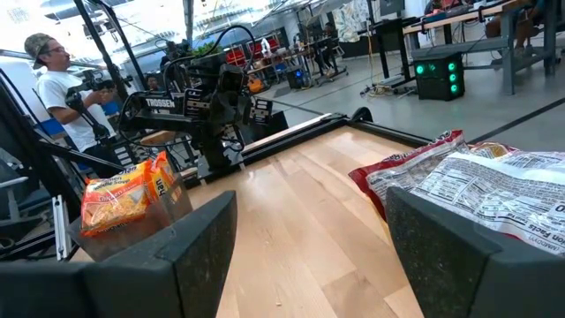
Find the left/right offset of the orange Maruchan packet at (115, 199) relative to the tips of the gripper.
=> left 27.7 centimetres
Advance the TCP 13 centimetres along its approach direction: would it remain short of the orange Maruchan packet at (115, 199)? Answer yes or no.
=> yes
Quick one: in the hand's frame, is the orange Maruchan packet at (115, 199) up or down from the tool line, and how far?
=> down 16.2 centimetres
